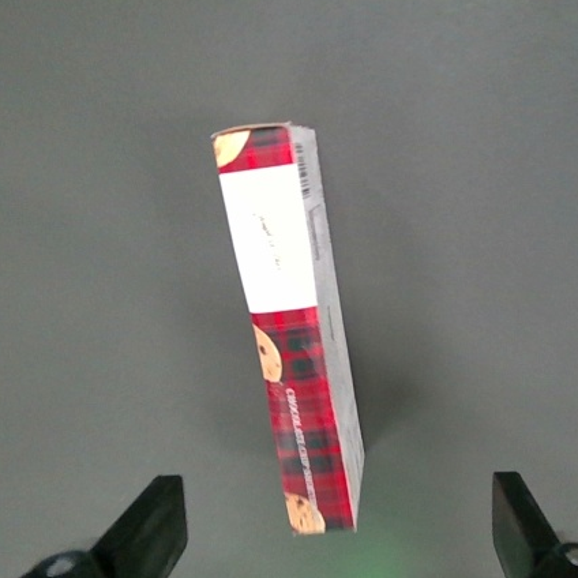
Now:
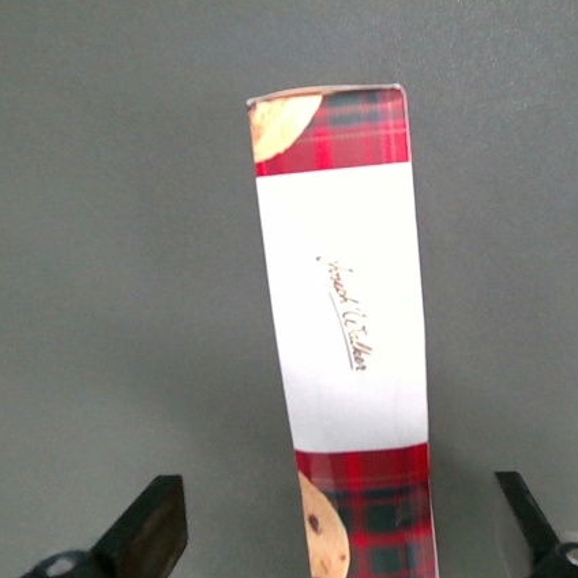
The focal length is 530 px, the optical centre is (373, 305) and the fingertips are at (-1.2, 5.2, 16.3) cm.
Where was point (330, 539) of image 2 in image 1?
[270, 356]
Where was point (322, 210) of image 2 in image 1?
[252, 192]
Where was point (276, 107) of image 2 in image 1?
[226, 138]
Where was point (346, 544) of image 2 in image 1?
[279, 359]
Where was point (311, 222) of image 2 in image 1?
[247, 199]
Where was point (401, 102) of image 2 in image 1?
[288, 133]
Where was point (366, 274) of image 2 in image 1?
[278, 226]
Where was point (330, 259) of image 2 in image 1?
[260, 214]
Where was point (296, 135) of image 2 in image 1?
[237, 152]
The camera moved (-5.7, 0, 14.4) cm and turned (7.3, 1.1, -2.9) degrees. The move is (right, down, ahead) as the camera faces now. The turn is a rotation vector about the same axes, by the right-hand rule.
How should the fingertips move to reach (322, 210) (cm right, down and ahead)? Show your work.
Match in image 1: (252, 192)
Lens distortion: small
Corrected for the turn = (252, 192) rotated by (-7.3, -1.1, 2.9) degrees = (248, 255)
Parallax in x = 248 - 322 = -74 px
Pixels from centre = 248 - 373 = -125 px
Depth = (focal length * move right - pixels from centre * move ahead) / parallax = (530 * (-5.7) - (-125) * 14.4) / (-74) = (-3021 - (-1800)) / (-74) = -1221 / (-74) = 16.5 cm
Right of the camera = (x - centre x) * depth / focal length = (322 - 373) * 16.5 / 530 = -1.6 cm
Down from the camera = (y - centre y) * depth / focal length = (210 - 305) * 16.5 / 530 = -3.0 cm
From the fingertips = (right, down, depth) - fingertips = (-1.6, -3.0, 16.5) - (-1.2, 5.2, 16.3) = (-0.4, -8.2, 0.2) cm
Would the fingertips close on that exact spot? no
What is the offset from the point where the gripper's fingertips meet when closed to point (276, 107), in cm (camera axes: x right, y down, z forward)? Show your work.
Match in image 1: (226, 138)
Lens distortion: small
Corrected for the turn = (226, 138) rotated by (-7.3, -1.1, 2.9) degrees = (227, 202)
Parallax in y = 202 - 107 = 95 px
Pixels from centre = 202 - 305 = -103 px
Depth = (focal length * move down - pixels from centre * move ahead) / parallax = (530 * 0 - (-103) * 14.4) / 95 = (0 - (-1483.2)) / 95 = 1483.2 / 95 = 15.6 cm
Right of the camera = (x - centre x) * depth / focal length = (276 - 373) * 15.6 / 530 = -2.9 cm
Down from the camera = (y - centre y) * depth / focal length = (107 - 305) * 15.6 / 530 = -5.8 cm
From the fingertips = (right, down, depth) - fingertips = (-2.9, -5.8, 15.6) - (-1.2, 5.2, 16.3) = (-1.7, -11.0, -0.7) cm
Would the fingertips close on that exact spot? no
